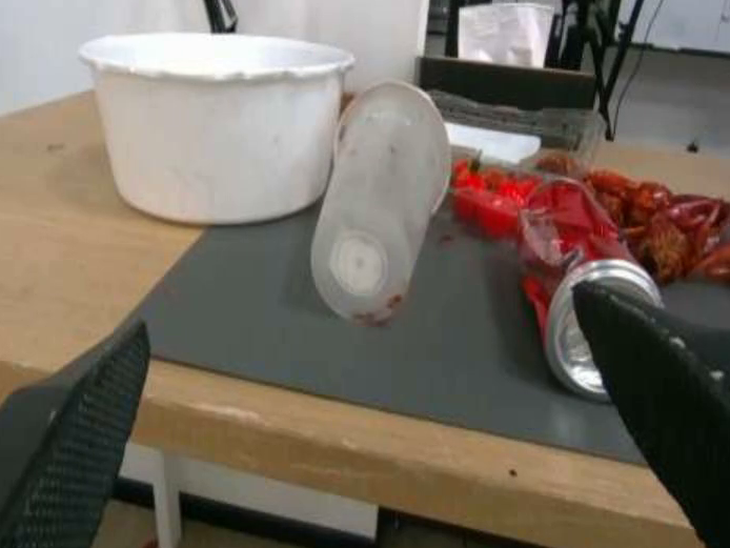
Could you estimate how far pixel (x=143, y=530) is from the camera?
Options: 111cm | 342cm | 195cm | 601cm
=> 111cm
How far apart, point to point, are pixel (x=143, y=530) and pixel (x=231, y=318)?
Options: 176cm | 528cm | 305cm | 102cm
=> 102cm
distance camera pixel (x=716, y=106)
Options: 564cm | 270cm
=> 270cm
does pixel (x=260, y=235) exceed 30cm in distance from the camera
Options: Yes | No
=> Yes
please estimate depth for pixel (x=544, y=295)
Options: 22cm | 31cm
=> 31cm
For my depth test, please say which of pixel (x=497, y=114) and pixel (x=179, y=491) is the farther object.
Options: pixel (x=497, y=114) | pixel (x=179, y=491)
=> pixel (x=179, y=491)
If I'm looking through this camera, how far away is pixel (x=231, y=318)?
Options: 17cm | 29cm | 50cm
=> 29cm
